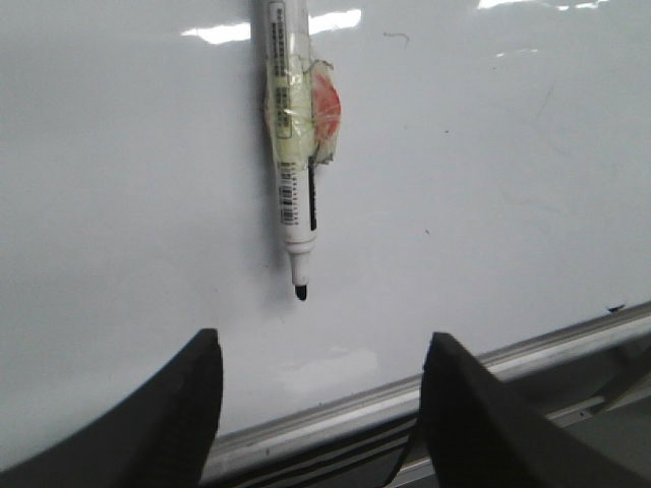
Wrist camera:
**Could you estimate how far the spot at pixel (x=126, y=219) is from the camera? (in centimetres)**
Around 19.0cm

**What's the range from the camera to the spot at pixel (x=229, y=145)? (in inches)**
Around 7.6in

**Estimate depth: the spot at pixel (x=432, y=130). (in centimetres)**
Around 21.5cm

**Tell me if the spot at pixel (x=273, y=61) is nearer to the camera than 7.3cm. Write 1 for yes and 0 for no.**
0

